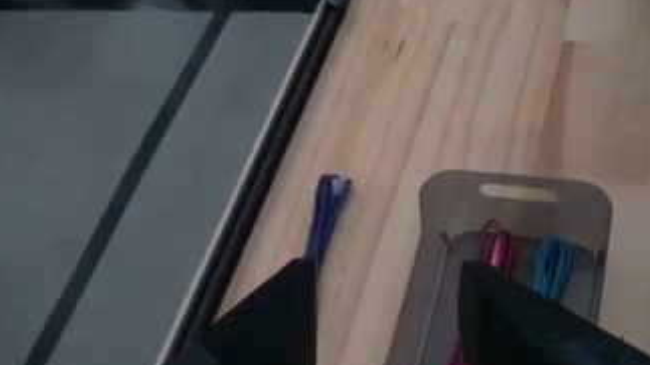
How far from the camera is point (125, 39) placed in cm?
250.7

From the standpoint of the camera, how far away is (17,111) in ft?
8.212

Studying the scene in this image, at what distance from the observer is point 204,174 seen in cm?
198.8

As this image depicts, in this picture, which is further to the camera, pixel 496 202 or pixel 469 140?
pixel 469 140

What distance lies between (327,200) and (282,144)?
104mm

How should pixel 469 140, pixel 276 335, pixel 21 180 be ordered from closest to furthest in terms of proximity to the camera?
pixel 276 335 < pixel 469 140 < pixel 21 180

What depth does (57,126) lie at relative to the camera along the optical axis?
7.769 ft

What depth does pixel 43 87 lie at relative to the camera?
2529 mm

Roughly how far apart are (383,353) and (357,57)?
0.336m

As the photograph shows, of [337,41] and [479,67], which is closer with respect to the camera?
[479,67]

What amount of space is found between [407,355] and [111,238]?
162.2cm

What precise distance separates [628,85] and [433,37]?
0.680 ft

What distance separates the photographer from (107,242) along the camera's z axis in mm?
1973

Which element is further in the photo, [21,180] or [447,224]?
[21,180]

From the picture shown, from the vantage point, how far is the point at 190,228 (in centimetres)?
188.6

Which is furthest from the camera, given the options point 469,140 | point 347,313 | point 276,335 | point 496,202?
point 469,140

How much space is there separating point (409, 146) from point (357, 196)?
0.071 m

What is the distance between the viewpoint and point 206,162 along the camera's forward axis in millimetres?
2012

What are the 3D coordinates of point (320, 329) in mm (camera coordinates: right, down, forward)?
(-3, 127, 561)

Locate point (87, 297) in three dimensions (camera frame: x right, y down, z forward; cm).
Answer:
(-68.3, 33.1, 188.5)

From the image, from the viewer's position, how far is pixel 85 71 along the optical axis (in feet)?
8.174

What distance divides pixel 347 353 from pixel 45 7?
275.9 centimetres

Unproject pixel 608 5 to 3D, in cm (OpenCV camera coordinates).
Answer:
(28.2, -17.6, 63.8)
